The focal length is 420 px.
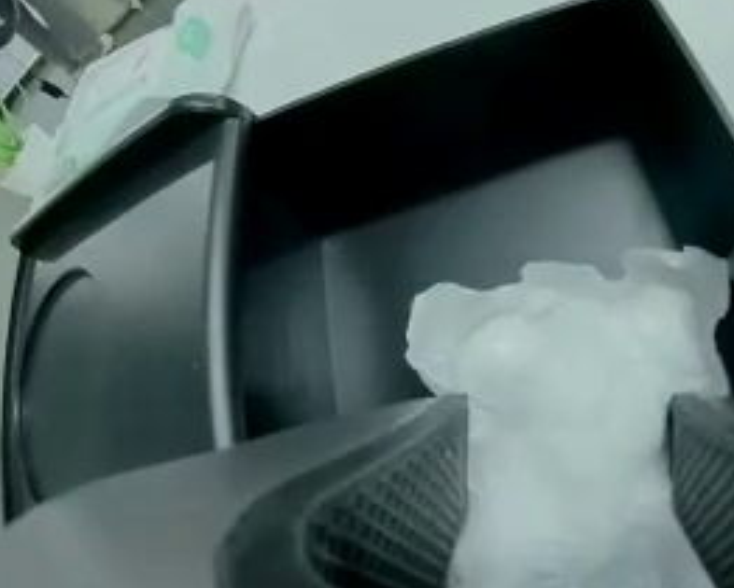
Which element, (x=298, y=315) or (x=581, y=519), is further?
(x=298, y=315)

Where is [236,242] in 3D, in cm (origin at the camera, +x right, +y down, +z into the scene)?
(-3.4, -1.2, 11.7)

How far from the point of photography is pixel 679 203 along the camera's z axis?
103mm

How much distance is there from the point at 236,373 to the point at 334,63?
0.180 meters

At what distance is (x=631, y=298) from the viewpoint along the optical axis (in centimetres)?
9.0

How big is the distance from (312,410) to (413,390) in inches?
1.28

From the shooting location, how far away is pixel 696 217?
3.75 inches

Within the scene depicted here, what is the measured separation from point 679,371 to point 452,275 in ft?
0.269

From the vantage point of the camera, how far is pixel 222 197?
119 millimetres

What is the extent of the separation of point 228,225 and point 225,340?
29mm

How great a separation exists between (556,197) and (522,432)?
8.0 centimetres

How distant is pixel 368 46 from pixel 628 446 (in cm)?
21.8

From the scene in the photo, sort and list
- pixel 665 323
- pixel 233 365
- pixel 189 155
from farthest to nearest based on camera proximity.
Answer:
pixel 189 155 > pixel 233 365 > pixel 665 323

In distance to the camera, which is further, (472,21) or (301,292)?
(472,21)

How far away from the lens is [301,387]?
14.1 cm

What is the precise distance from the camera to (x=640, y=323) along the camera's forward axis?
0.088 m

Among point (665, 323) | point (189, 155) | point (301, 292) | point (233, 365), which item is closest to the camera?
point (665, 323)

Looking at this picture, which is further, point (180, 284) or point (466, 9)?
point (466, 9)

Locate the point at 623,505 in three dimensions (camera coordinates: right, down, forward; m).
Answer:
(0.054, 0.054, 0.087)

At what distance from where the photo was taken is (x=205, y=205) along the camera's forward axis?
121 millimetres

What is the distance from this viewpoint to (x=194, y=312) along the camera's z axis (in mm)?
112

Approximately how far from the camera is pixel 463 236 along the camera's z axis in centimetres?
14.8

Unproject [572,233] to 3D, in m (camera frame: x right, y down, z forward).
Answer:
(0.065, -0.018, 0.127)
